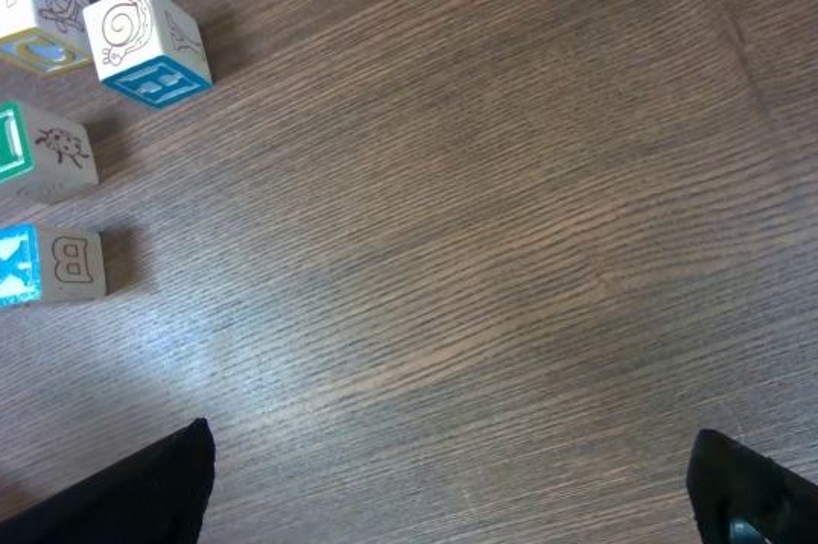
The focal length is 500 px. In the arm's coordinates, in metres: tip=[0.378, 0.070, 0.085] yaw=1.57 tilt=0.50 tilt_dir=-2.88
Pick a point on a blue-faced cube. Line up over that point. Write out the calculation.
Blue-faced cube: pixel (143, 32)
Where the gripper would land: (486, 375)
Offset right in the image ≈ -0.130 m
Offset up in the image ≈ 0.130 m
Image right, in the arm's axes = (cos(yaw), sin(yaw)) = (cos(1.57), sin(1.57)) = (0.001, 1.000)
Image up, in the arm's axes = (-sin(yaw), cos(yaw)) = (-1.000, 0.001)
Move = offset right · image right + offset up · image up = -0.130 · (0.001, 1.000) + 0.130 · (-1.000, 0.001) = (-0.130, -0.130) m
Target = tip + move = (0.378, 0.070) + (-0.130, -0.130) = (0.248, -0.060) m
Distance to move = √((-0.130)² + (-0.130)²) = 0.184 m
Lined up before the move (within 0.02 m)? 0.184 ≥ 0.02, so no
